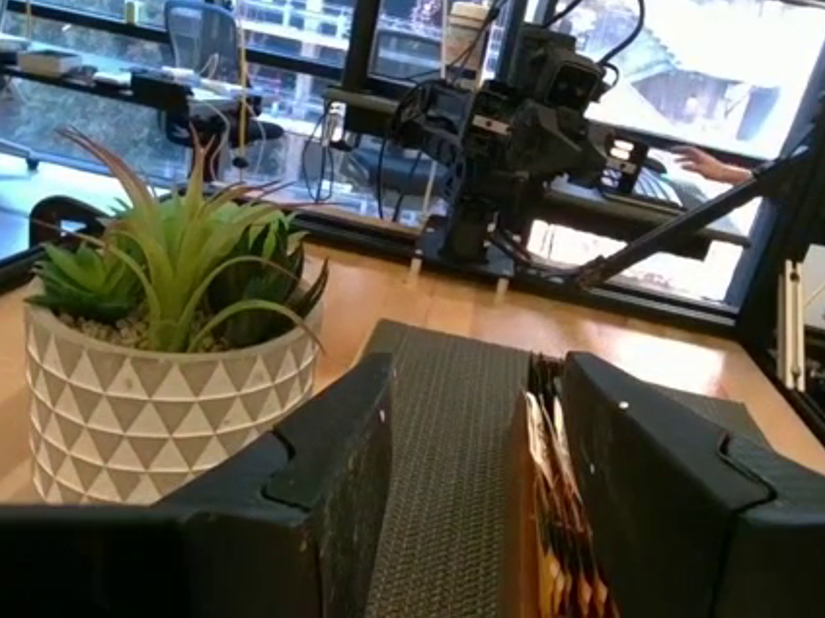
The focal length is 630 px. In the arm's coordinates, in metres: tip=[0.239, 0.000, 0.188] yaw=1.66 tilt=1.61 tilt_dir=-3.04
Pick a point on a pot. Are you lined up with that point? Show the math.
Pot: at (170, 394)
Where the gripper would land if it went straight down: below the image
Offset right in the image ≈ -0.097 m
Offset up in the image ≈ 0.137 m
Image right, in the arm's axes = (cos(yaw), sin(yaw)) = (cos(1.66), sin(1.66)) = (-0.089, 0.996)
Image up, in the arm's axes = (-sin(yaw), cos(yaw)) = (-0.996, -0.089)
Move = offset right * image right + offset up * image up = -0.097 * (-0.089, 0.996) + 0.137 * (-0.996, -0.089) = (-0.128, -0.109) m
New position = tip + move = (0.239, 0.000) + (-0.128, -0.109) = (0.111, -0.109) m
Distance to move = sqrt((-0.128)^2 + (-0.109)^2) = 0.168 m
Lined up (within 0.02 m)? 0.168 >= 0.02, so no
